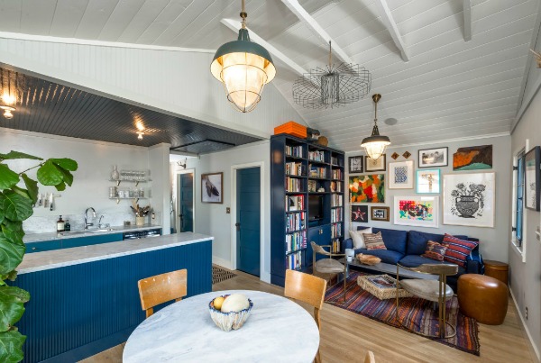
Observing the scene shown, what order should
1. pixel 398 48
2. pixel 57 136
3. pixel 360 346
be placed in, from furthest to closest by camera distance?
1. pixel 57 136
2. pixel 398 48
3. pixel 360 346

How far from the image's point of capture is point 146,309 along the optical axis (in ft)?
5.72

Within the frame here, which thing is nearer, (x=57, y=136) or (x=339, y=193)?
(x=57, y=136)

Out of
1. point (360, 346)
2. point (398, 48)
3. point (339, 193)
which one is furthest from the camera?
point (339, 193)

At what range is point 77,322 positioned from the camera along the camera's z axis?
2.21 m

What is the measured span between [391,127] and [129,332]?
179 inches

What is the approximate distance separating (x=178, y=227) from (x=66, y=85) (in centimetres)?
452

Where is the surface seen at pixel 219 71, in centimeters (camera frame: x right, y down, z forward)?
(-31, -67, 155)

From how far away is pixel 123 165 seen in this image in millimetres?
4676

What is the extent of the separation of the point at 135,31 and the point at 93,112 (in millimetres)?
1229

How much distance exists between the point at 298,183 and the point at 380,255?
71.6 inches

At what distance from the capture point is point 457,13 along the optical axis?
8.16ft

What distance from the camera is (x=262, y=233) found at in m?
4.21

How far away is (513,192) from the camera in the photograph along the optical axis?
11.5ft

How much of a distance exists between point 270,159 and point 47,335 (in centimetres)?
316

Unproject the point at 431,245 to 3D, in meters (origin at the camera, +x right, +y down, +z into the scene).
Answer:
(2.55, 1.02, 4.04)

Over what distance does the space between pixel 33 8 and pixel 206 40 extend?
1439mm

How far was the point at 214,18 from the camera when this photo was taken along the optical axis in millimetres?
2242

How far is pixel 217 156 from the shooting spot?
5.13 metres

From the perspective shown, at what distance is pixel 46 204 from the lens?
384cm

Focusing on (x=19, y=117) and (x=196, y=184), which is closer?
(x=19, y=117)

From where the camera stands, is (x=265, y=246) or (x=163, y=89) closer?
(x=163, y=89)

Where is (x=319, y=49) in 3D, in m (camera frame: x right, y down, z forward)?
(0.62, -1.65, 3.19)
